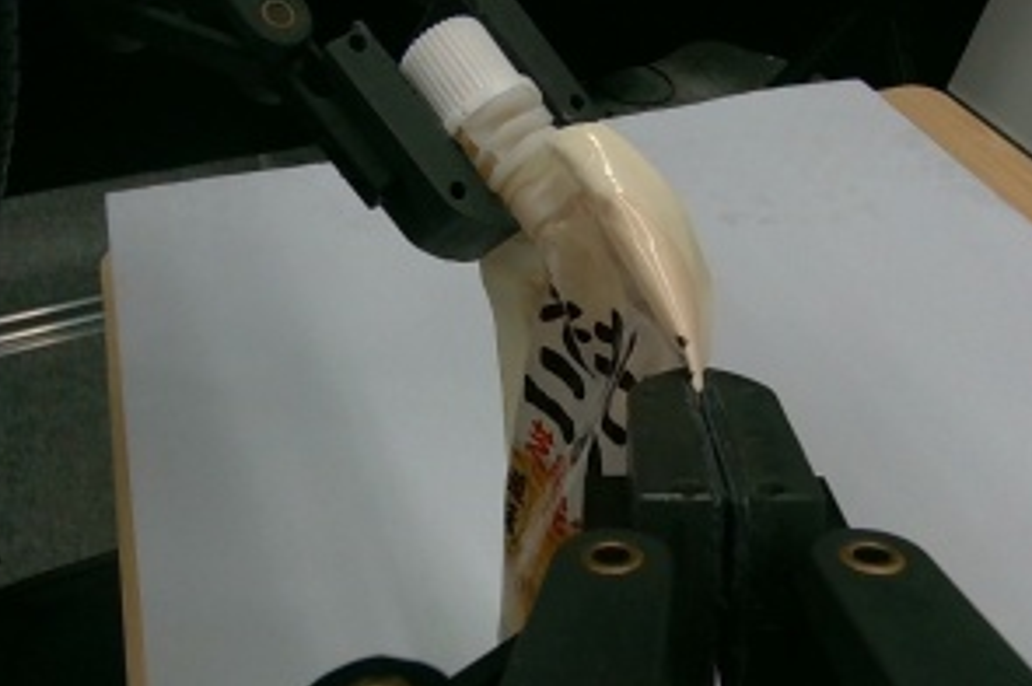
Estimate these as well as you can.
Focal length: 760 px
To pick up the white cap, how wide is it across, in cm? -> around 1.5 centimeters
